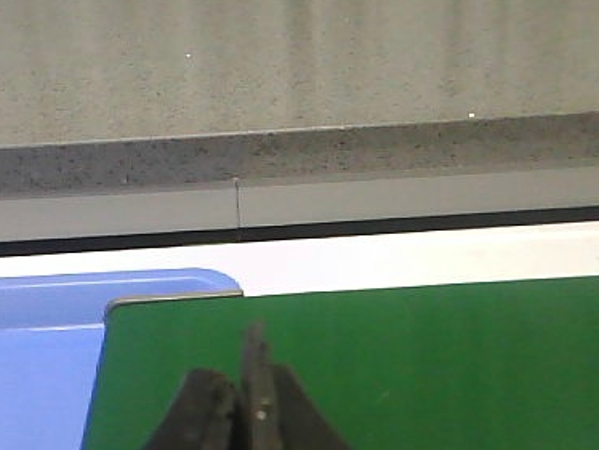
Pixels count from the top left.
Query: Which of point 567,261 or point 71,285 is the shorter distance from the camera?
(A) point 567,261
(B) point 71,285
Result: (B) point 71,285
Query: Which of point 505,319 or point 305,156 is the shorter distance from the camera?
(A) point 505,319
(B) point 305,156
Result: (A) point 505,319
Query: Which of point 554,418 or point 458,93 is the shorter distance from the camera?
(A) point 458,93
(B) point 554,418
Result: (B) point 554,418
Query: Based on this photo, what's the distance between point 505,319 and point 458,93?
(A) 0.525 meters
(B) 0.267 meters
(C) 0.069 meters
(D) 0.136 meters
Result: (B) 0.267 meters
